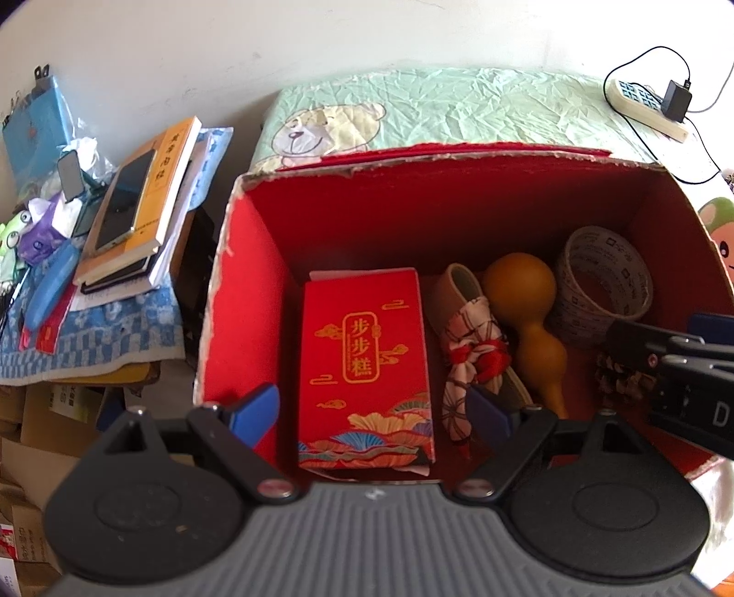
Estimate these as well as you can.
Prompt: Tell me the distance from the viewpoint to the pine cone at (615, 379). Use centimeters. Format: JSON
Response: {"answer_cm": 20.3}

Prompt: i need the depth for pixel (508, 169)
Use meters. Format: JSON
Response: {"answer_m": 0.184}

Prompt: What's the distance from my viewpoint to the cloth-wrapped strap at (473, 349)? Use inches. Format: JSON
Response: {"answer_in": 8.4}

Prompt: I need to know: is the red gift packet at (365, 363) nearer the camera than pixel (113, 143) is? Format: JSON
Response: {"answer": true}

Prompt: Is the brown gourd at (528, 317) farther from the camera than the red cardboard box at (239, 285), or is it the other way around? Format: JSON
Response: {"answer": "brown gourd"}

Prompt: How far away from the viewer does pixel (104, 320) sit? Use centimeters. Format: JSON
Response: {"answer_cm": 32.2}

